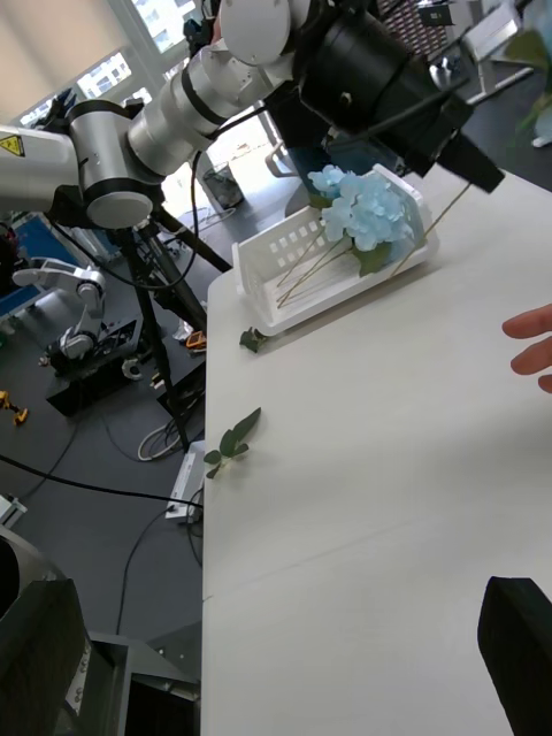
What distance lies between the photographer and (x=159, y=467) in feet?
6.60

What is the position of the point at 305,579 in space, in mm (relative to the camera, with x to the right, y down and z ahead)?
(40, 239, 514)

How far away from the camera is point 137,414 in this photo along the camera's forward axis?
7.966ft

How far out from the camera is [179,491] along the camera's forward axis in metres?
1.73

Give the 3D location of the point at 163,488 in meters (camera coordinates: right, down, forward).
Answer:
(-0.447, 0.497, 1.894)

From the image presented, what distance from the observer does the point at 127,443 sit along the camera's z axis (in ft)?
7.45

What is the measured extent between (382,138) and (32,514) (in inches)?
94.54

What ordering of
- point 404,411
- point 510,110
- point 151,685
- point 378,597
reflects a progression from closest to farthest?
point 378,597 → point 404,411 → point 151,685 → point 510,110

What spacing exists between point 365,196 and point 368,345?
0.27 metres

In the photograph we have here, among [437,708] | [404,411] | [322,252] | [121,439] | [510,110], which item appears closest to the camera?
[437,708]

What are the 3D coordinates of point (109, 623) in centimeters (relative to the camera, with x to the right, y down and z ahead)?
(-54.5, 86.3, 151.9)

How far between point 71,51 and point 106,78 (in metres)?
0.31

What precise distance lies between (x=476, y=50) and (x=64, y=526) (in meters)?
2.21

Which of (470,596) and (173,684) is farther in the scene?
(173,684)

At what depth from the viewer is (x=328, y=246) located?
40.60 inches

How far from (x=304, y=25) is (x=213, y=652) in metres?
0.63

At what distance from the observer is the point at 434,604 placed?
17.05 inches

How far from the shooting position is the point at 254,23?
1.245 feet

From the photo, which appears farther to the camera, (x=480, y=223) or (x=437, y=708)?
(x=480, y=223)

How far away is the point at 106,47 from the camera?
3.81 meters

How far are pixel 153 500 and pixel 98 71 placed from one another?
392.4 cm

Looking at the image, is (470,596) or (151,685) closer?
(470,596)

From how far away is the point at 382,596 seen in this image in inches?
18.12
